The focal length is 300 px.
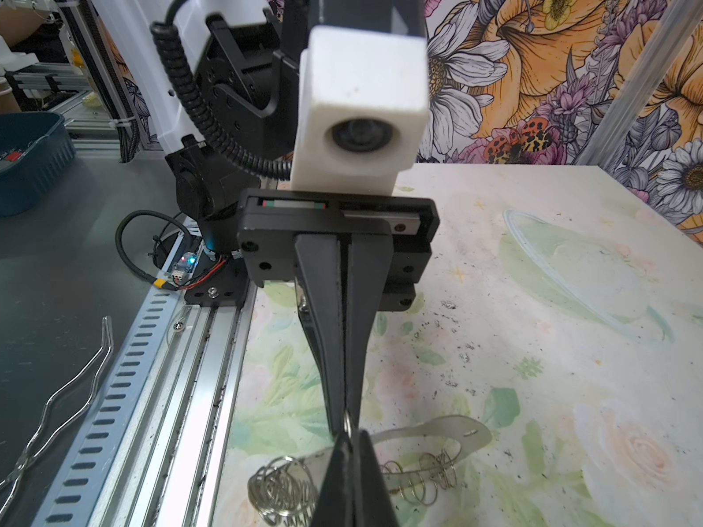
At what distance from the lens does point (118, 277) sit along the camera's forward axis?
0.384 m

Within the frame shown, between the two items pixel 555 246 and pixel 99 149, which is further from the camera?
pixel 99 149

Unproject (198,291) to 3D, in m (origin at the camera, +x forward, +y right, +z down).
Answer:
(0.362, -0.188, 0.033)

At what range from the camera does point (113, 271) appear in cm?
39.1

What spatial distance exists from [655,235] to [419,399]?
53.3 cm

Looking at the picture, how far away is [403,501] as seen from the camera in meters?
0.232

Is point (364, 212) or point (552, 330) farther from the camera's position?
point (552, 330)

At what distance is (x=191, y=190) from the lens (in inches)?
12.33

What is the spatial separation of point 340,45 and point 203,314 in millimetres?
348

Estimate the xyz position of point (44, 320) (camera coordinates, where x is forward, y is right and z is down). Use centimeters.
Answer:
(33.4, -34.8, 6.0)

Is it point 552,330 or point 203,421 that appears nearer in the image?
point 203,421

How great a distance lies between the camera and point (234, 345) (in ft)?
1.094

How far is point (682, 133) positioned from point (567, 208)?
0.254 m

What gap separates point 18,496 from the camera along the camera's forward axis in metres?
0.224

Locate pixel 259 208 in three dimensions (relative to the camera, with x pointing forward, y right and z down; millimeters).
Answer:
(142, -44, -24)

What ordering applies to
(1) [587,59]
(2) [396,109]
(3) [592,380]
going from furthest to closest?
(1) [587,59], (3) [592,380], (2) [396,109]

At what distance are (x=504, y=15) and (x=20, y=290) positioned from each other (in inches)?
32.75

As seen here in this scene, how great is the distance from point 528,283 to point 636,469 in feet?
0.698

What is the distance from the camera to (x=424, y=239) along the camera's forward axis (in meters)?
0.166

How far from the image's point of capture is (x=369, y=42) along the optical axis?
73 millimetres

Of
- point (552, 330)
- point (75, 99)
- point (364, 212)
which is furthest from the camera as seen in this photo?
point (75, 99)

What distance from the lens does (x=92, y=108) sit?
74.4 cm

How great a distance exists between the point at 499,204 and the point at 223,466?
55.5 cm
